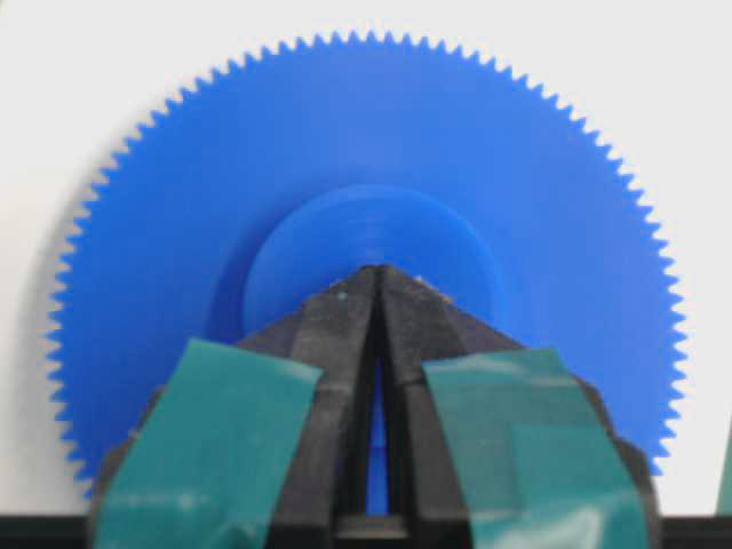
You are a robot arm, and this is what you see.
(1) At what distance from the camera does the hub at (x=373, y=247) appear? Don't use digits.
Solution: Fifteen centimetres.
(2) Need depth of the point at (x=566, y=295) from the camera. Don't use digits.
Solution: Fifteen centimetres.
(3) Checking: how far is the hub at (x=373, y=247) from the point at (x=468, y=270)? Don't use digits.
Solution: Two centimetres.
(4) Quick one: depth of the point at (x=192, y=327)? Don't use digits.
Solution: Fifteen centimetres.
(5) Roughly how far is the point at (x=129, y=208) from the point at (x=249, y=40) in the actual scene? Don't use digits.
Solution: Four centimetres.
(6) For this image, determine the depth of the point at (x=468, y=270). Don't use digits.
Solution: Fifteen centimetres.
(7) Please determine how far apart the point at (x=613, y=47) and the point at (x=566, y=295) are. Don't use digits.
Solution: Five centimetres.
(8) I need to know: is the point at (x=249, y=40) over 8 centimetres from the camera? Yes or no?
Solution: Yes.
